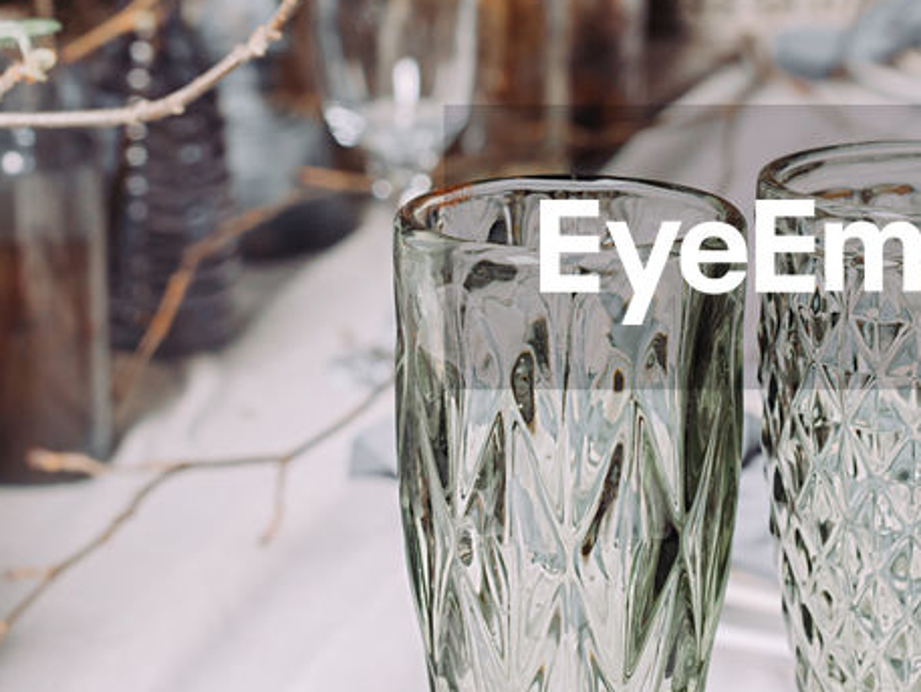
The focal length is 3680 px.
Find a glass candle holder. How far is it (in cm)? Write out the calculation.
Position in the image: (35, 295)
Edges: (25, 128), (43, 485)
Apparent size = √((43 - 25)² + (485 - 128)²) = 357 px
Physical size ≈ 10.0 cm
Distance from the camera = focal length · physical size / apparent size = 3680 · 10.0 / 357 = 103.1 cm
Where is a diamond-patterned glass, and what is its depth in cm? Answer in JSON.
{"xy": [915, 648], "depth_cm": 71.6}
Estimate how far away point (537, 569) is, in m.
0.675
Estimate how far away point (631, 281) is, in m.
0.667
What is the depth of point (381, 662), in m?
0.901
